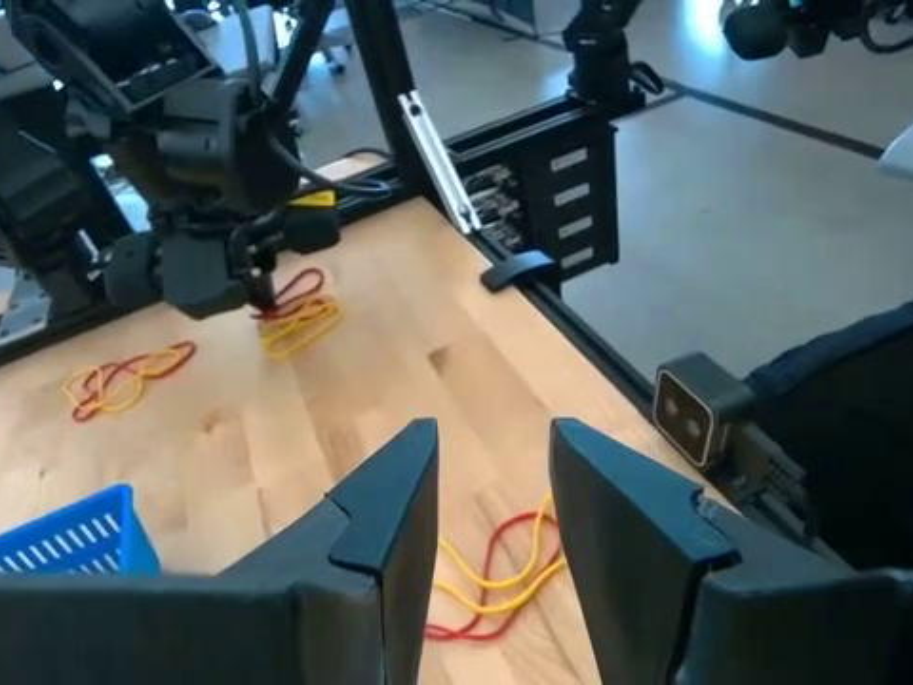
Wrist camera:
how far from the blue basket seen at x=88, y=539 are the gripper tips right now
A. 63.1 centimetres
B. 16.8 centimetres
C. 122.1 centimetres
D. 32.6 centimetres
D. 32.6 centimetres
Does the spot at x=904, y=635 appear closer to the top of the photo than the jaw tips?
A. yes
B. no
B. no
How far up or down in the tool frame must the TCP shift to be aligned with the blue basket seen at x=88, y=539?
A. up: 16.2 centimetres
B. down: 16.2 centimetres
B. down: 16.2 centimetres
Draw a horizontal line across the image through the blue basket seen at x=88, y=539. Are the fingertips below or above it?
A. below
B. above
B. above
